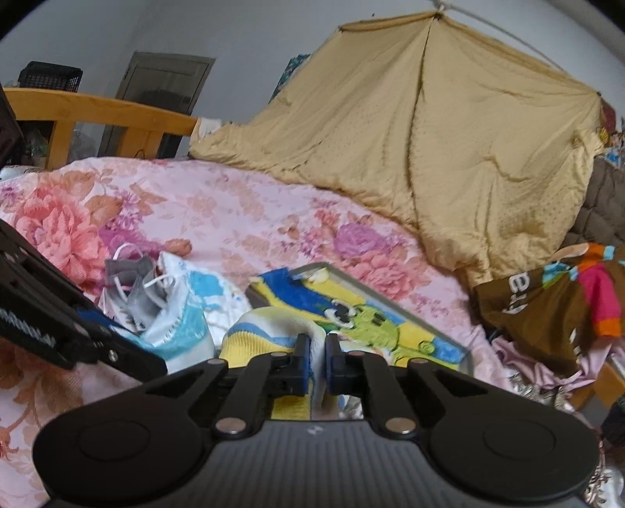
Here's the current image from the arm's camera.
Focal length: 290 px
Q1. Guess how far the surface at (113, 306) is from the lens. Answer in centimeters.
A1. 22.5cm

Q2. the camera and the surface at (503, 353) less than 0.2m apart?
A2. Nope

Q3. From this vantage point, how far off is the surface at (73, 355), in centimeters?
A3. 8.2cm

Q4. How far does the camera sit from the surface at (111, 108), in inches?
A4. 16.4in

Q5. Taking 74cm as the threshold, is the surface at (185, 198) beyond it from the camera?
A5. Nope

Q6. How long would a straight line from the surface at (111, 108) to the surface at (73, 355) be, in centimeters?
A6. 59.5cm

